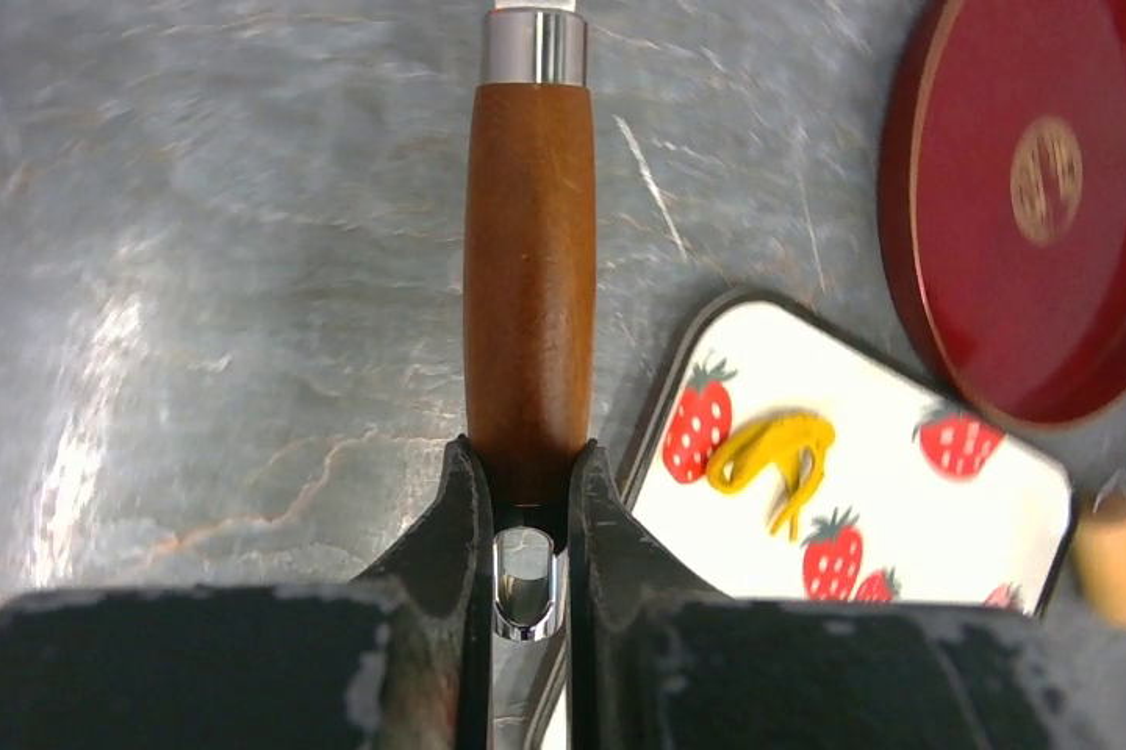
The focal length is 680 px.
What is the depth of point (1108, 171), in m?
0.430
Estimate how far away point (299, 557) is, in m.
0.257
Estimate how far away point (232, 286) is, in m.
0.235
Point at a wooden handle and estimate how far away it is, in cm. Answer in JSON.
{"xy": [532, 132], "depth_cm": 11.5}
